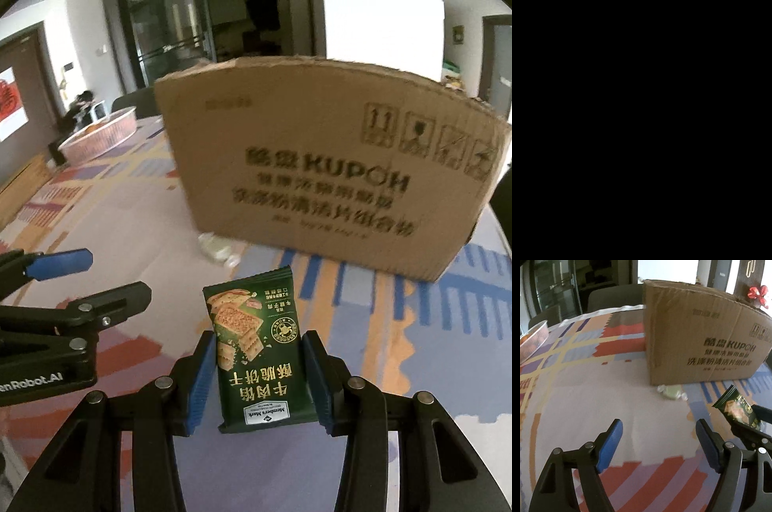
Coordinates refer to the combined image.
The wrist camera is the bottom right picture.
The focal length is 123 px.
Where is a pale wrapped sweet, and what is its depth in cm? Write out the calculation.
Position in the image: (671, 391)
Edges: (657, 390), (686, 393)
Size in pixels = √((686 − 657)² + (393 − 390)²) = 29 px
True size ≈ 4.6 cm
Distance = focal length × true size / size in pixels = 123 × 4.6 / 29 = 19.5 cm
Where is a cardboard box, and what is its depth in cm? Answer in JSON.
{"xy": [703, 342], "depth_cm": 13.7}
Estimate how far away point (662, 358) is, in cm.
15.1
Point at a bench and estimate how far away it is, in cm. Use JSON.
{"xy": [581, 392], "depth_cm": 18.8}
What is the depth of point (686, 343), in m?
0.137
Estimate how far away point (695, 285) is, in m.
0.175
